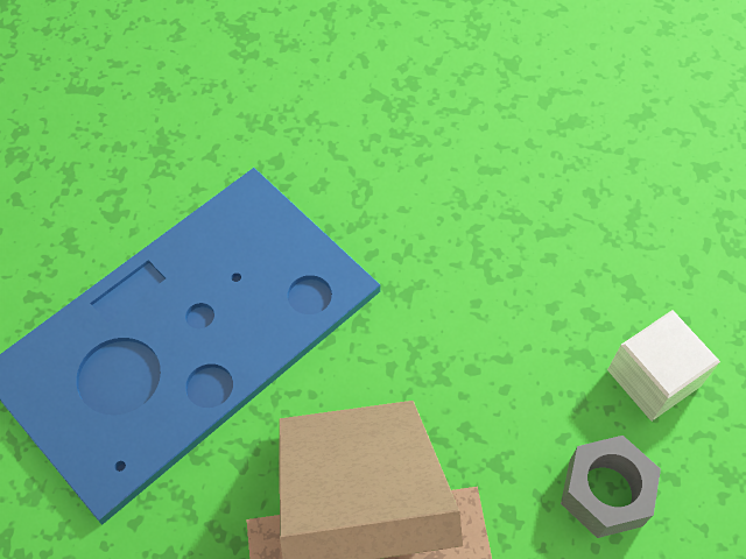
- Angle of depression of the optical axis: 62°
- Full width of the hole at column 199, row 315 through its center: 15 millimeters
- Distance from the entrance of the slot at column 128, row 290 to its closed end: 3 millimeters
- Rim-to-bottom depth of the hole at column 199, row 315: 5 millimeters
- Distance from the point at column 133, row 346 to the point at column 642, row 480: 254 millimeters
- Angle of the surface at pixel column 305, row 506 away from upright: 41°
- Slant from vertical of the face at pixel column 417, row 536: 49°
